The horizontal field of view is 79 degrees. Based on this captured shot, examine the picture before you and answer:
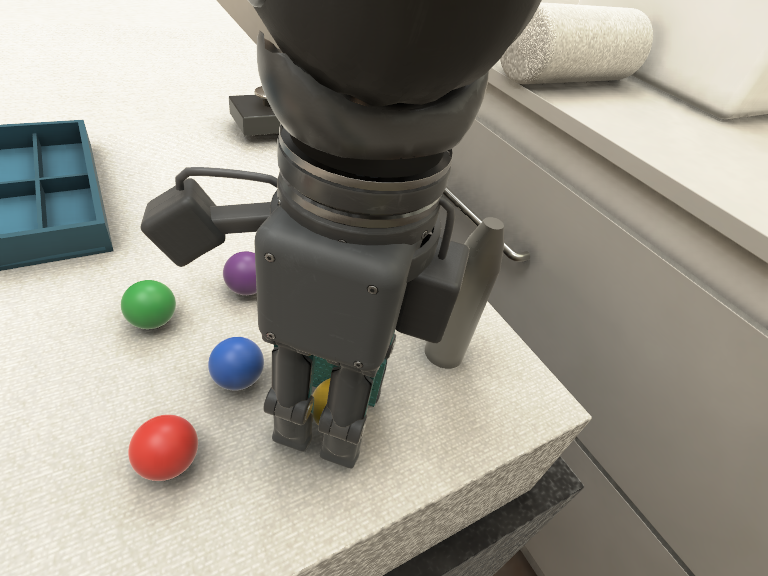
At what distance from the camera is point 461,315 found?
0.302 meters

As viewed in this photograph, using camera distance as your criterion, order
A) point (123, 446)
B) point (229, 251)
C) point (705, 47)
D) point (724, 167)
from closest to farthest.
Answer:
point (123, 446) → point (229, 251) → point (724, 167) → point (705, 47)

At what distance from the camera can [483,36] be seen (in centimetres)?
11.3

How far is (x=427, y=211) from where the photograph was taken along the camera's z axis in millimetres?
165

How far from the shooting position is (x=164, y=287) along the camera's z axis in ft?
1.037

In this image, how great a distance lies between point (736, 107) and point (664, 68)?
0.137 m

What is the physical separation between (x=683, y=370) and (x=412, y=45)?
2.162 feet

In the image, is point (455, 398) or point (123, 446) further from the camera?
point (455, 398)

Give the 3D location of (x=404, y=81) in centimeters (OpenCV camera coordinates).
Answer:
(0.5, -5.4, 12.1)

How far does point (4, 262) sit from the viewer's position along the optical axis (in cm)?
33.8

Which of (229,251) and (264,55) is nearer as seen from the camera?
(264,55)

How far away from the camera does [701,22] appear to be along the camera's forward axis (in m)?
0.739

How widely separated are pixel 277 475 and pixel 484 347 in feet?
0.589

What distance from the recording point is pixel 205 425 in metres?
0.279

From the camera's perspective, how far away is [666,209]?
597 mm

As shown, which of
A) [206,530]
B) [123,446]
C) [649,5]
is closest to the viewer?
[206,530]

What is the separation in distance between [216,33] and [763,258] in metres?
0.852

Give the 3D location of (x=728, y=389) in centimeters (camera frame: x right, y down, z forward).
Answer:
(42.4, 12.5, 57.0)

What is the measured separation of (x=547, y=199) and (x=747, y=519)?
1.653 feet

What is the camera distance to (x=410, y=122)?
141mm

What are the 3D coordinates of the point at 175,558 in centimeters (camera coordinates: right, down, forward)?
(-10.2, 13.3, 22.7)

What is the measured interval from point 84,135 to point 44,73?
9.30 inches

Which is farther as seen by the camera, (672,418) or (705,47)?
(705,47)
